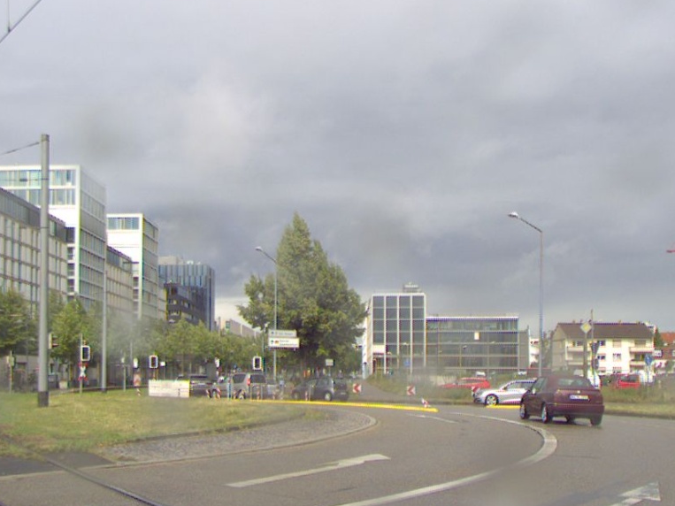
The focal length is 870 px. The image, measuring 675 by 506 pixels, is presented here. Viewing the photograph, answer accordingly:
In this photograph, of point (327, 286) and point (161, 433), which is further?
point (327, 286)

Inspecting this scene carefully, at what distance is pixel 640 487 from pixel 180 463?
6069 mm

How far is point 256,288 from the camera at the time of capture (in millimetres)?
63685

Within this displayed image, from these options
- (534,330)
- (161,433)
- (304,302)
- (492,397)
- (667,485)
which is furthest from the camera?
(304,302)

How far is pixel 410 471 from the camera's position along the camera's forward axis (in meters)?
11.5

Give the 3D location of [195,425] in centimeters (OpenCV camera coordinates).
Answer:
(-280, 326, 1673)

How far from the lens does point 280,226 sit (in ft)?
250

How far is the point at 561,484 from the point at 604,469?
174 cm

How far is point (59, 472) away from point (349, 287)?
65.2 metres

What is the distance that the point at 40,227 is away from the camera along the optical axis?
28.5m

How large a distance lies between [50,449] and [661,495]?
346 inches

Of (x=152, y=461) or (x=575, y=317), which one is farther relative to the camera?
(x=575, y=317)

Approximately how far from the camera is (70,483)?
985 cm

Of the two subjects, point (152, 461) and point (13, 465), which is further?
point (152, 461)

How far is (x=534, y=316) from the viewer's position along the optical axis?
165 ft

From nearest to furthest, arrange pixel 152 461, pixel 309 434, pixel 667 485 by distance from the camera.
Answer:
pixel 667 485 → pixel 152 461 → pixel 309 434

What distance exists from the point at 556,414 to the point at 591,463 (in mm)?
11768

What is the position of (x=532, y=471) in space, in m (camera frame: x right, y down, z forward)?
(2.64, 2.87, 11.79)

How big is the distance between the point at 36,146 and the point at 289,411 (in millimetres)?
13277

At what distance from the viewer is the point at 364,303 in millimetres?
73748

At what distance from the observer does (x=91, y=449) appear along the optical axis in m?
13.0

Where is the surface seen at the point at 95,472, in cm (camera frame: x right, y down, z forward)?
(-311, 270, 1080)

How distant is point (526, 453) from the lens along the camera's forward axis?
46.4ft
